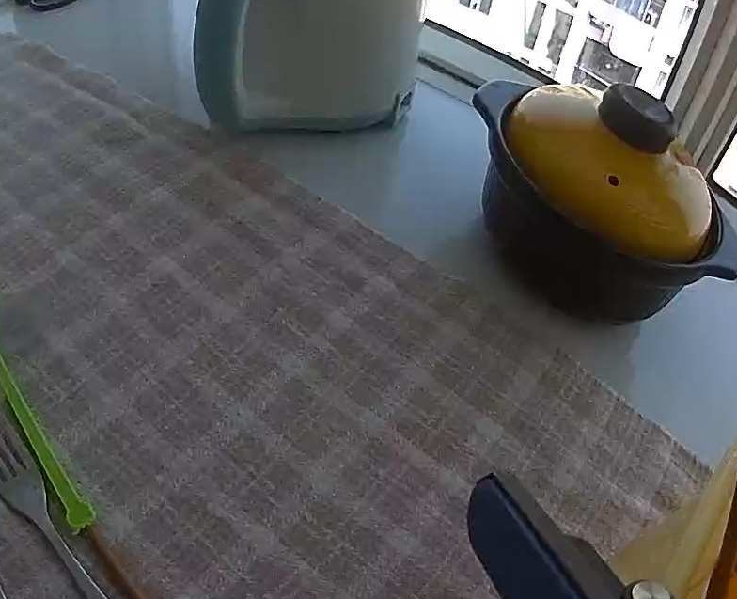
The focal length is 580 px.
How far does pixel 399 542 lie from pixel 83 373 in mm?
175

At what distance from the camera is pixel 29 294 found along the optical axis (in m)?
0.284

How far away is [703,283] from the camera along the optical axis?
0.403m

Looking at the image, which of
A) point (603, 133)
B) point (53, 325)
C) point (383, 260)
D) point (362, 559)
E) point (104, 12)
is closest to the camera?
point (362, 559)

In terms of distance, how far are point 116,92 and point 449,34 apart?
12.48 inches

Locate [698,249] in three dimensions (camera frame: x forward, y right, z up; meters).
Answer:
(0.306, 0.201, 0.028)

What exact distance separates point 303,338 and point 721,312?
0.323 meters

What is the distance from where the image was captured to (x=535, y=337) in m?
0.333

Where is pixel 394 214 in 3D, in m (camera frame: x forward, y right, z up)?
(0.376, 0.018, 0.055)

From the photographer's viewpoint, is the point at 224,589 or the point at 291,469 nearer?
the point at 224,589

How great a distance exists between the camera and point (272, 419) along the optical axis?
269mm

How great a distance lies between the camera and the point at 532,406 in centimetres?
30.2

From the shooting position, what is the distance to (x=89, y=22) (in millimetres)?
502

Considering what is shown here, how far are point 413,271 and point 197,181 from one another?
151mm

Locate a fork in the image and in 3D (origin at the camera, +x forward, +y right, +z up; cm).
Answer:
[69,548], at (20.6, -12.2, -10.9)

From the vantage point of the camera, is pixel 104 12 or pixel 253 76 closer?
pixel 253 76

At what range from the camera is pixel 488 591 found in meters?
0.236

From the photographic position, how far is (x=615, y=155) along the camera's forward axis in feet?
0.973
